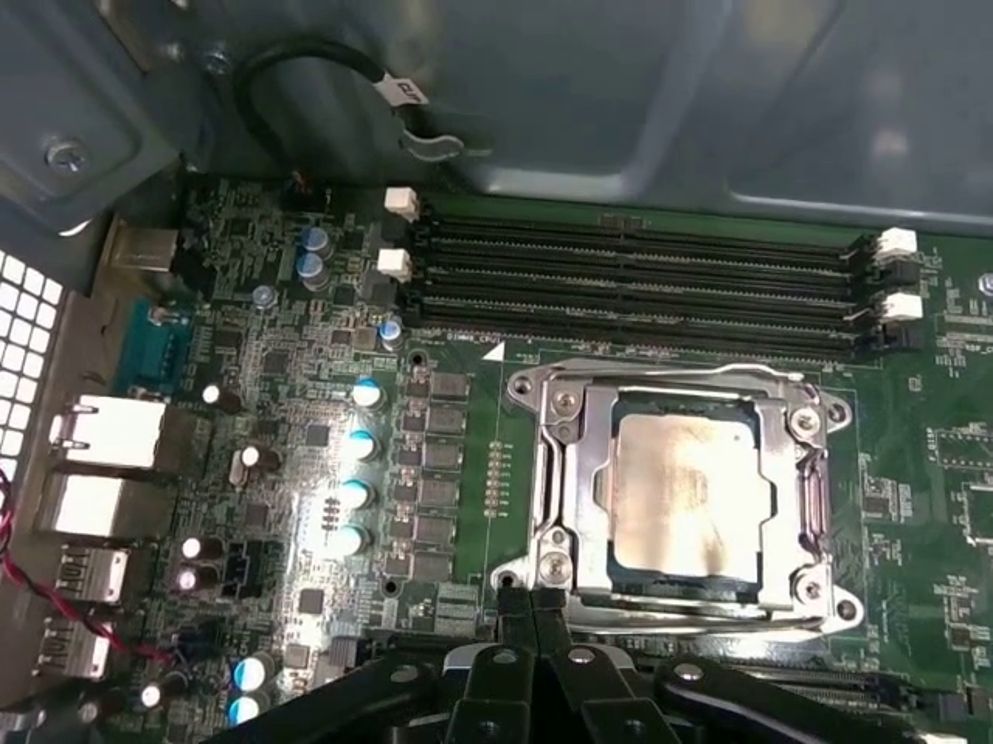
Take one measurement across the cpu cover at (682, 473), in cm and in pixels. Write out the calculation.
Physical size ≈ 7.5 cm
Edges: (677, 634), (686, 367)
Size in pixels = √((686 - 677)² + (634 - 367)²) = 267 px
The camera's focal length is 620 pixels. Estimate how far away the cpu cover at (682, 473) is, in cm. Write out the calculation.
Distance = focal length · physical size / size in pixels = 620 · 7.5 / 267 = 17.4 cm
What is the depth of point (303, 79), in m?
0.16
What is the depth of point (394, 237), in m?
0.18
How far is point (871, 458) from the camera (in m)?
0.18
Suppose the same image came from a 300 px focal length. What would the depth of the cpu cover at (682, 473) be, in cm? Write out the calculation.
Distance = focal length · physical size / size in pixels = 300 · 7.5 / 267 = 8.4 cm
